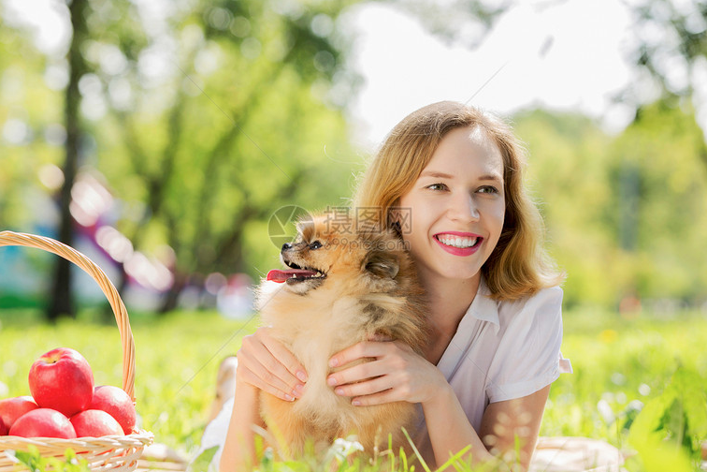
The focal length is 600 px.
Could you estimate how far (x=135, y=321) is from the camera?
15.4 meters

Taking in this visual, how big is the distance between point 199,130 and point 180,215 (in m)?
4.53

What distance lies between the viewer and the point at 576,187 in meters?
35.1

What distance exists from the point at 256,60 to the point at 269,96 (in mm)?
1368

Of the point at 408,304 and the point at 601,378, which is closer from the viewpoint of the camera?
the point at 408,304

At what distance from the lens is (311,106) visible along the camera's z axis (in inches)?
744

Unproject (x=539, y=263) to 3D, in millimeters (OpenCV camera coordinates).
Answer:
(902, 134, 2932)

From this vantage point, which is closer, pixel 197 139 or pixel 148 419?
pixel 148 419

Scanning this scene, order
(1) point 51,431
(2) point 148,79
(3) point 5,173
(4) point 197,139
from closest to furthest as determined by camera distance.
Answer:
1. (1) point 51,431
2. (2) point 148,79
3. (4) point 197,139
4. (3) point 5,173

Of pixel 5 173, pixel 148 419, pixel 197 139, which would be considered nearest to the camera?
pixel 148 419

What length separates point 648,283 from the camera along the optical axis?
3403cm

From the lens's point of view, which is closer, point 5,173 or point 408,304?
point 408,304

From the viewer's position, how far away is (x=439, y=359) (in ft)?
9.04

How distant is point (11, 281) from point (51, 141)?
6.33 m

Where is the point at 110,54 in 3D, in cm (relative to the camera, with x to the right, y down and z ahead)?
(-552, -412, 1347)

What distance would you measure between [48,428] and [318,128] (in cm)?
1802

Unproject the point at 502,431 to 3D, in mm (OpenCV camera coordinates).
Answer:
(589, 770, 2387)

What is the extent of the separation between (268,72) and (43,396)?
50.5 ft

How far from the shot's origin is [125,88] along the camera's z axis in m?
15.9

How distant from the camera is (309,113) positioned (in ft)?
62.1

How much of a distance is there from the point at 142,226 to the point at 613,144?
22843 mm

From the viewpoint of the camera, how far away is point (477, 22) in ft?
22.8

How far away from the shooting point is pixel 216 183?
63.0ft
